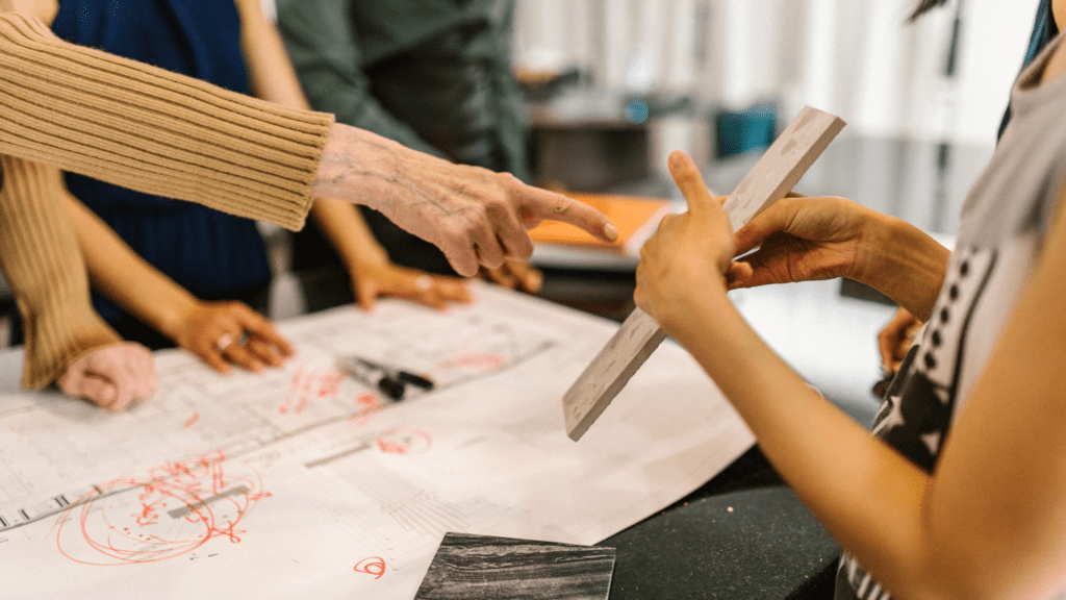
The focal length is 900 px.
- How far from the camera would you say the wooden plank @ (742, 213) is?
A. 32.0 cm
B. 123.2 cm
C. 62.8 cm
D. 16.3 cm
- C.
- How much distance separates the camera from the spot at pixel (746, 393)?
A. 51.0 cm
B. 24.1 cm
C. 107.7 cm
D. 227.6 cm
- A.
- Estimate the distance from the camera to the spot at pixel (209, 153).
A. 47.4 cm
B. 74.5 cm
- B.
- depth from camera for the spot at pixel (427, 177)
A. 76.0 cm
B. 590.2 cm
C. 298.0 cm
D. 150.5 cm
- A.
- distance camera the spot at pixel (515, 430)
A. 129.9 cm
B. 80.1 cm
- B.
